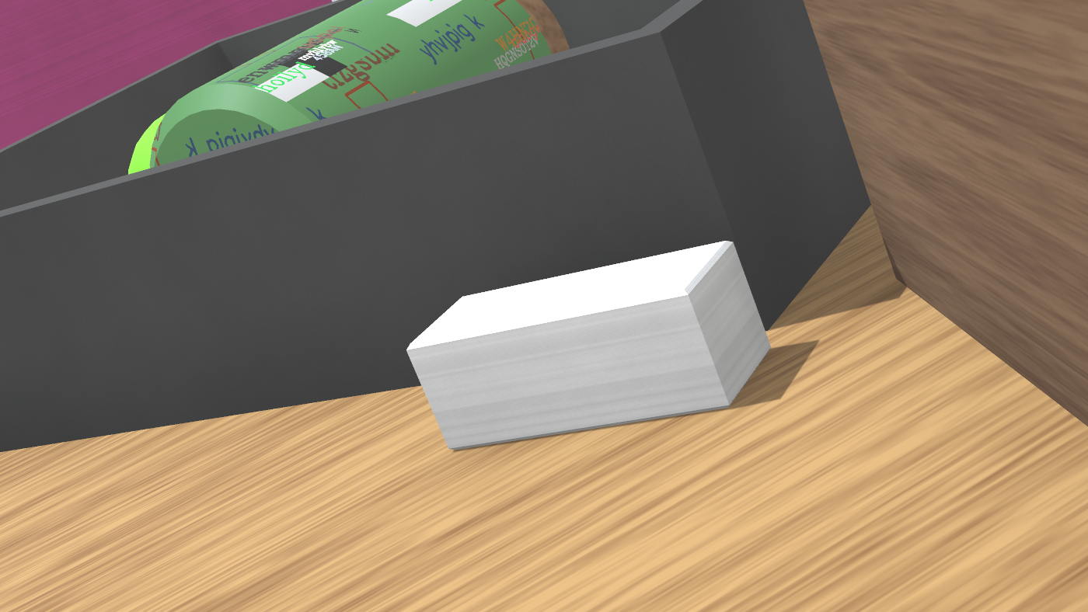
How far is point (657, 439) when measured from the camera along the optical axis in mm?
366

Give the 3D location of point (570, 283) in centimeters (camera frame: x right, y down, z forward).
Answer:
(0.6, -0.5, 39.5)

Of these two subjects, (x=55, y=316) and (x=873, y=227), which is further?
(x=55, y=316)

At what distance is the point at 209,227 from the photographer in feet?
1.552

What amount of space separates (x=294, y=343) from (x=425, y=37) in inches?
5.43

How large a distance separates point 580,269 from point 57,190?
0.383 metres

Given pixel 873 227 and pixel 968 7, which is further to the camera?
pixel 873 227

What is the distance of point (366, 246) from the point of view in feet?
1.474

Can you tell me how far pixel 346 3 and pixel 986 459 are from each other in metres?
0.533

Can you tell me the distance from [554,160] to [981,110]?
14.1 cm

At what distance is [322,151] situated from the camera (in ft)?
1.450

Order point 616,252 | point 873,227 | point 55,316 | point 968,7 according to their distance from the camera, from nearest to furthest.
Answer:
point 968,7 → point 616,252 → point 873,227 → point 55,316

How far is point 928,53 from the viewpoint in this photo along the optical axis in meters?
0.304

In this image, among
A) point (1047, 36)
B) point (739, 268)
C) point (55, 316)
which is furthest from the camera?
point (55, 316)

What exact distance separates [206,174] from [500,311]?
0.113 meters

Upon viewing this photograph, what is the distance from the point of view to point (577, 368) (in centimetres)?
37.9

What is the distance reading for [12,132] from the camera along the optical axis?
80.87 inches

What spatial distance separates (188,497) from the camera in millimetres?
447

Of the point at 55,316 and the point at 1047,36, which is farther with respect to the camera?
the point at 55,316

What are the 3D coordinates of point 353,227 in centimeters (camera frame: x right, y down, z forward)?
(-5.0, -2.1, 44.8)

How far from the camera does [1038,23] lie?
24.5 centimetres

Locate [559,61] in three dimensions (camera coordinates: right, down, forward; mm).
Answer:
(4, -57, 397)

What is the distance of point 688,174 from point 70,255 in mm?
206
